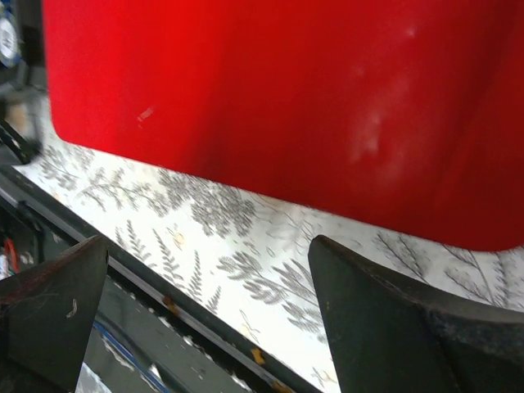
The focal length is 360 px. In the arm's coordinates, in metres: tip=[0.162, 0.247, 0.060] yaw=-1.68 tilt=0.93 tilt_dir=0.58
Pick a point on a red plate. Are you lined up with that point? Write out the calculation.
Red plate: at (361, 108)
Going straight down, the gripper lands at: (277, 217)
Gap right in the picture ≈ 0.041 m
Gap up in the picture ≈ 0.056 m
Picture right, in the arm's axes = (cos(yaw), sin(yaw)) = (cos(-1.68), sin(-1.68)) = (-0.109, -0.994)
Picture up, in the arm's axes = (-sin(yaw), cos(yaw)) = (0.994, -0.109)
Move = gap right × picture right + gap up × picture up = 0.041 × (-0.109, -0.994) + 0.056 × (0.994, -0.109) = (0.051, -0.047) m
Goal = tip + move = (0.162, 0.247) + (0.051, -0.047) = (0.213, 0.200) m
Distance to move = √(0.051² + (-0.047)²) = 0.069 m
Lined up (within 0.02 m)? 0.069 ≥ 0.02, so no
